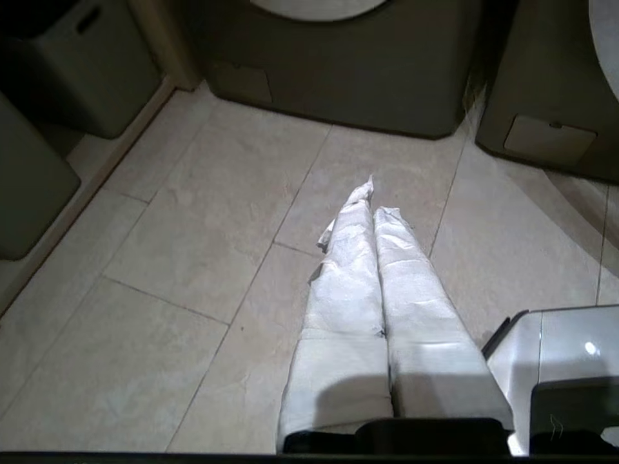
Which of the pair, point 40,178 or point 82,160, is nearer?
point 40,178

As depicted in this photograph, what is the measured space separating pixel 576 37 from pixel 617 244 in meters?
0.439

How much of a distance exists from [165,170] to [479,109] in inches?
31.73

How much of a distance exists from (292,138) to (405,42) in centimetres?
38.2

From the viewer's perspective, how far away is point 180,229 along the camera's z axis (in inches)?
40.26

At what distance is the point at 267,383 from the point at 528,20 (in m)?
0.805

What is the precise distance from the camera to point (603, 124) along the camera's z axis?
2.673 ft

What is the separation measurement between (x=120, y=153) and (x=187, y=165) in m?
0.177

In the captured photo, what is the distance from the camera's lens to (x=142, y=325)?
916 mm

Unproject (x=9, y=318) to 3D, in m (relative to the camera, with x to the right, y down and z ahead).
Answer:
(-0.655, 0.189, 0.970)

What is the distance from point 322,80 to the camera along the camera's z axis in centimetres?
99.5

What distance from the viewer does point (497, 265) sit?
88.1 cm

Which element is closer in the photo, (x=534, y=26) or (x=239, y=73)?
(x=534, y=26)

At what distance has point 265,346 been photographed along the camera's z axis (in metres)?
0.861

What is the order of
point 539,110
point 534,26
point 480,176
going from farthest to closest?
point 480,176
point 539,110
point 534,26

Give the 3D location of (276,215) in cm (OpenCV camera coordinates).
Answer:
(-7.7, -3.8, 100.9)

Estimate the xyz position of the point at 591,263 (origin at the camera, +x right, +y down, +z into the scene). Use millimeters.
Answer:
(583, 66, 855)

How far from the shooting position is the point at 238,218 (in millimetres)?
1018

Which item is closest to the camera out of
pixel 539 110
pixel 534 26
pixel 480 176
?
pixel 534 26

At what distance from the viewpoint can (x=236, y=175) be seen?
3.544 feet

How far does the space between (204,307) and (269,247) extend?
19.0cm

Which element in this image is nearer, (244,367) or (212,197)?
(244,367)

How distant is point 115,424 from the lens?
824 mm
